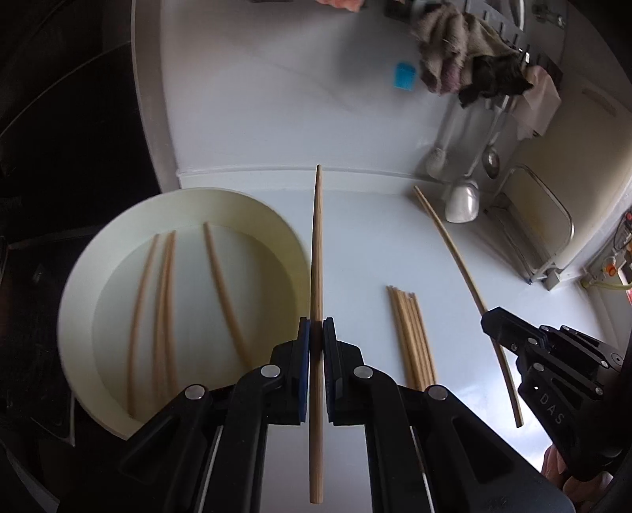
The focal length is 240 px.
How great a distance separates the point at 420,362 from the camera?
0.244 m

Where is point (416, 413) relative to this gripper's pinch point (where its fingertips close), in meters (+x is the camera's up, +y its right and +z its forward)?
(-0.013, 0.032, -0.069)

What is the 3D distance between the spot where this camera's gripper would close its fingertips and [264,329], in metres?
0.117

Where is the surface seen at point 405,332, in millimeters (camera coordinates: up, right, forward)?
(-82, 107, 268)

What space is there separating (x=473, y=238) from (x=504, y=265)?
8.6 centimetres

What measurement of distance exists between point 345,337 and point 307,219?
193mm

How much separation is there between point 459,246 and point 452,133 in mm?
214

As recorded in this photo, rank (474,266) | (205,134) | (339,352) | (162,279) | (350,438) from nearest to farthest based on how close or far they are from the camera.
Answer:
(339,352), (350,438), (162,279), (205,134), (474,266)

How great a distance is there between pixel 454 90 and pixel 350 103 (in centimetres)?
16.1

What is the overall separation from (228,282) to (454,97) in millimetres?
458

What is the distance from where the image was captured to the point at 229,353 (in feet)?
0.688

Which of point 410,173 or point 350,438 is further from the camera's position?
point 410,173

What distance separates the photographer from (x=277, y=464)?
16.8 centimetres

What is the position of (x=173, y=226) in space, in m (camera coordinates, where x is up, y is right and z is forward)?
(0.051, -0.195, 0.290)

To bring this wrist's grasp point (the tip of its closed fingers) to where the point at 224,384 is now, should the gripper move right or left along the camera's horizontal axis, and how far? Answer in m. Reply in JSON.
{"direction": "left", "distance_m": 0.083}

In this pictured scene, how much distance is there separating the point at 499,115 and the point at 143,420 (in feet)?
2.017

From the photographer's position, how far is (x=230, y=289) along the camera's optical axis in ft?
0.829

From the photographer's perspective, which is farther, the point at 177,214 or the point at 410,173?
the point at 410,173

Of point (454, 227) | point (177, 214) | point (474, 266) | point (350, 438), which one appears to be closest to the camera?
point (350, 438)

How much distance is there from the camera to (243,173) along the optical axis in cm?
37.8

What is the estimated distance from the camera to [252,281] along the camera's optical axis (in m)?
0.263

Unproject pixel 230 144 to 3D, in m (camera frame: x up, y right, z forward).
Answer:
(0.193, -0.139, 0.342)

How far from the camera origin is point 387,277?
320 mm

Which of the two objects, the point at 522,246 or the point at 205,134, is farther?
the point at 522,246

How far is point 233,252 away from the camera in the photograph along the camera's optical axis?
11.18 inches

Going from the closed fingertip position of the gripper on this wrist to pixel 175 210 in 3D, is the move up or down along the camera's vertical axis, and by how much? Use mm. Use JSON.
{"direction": "up", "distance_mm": 105}

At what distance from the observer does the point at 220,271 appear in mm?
264
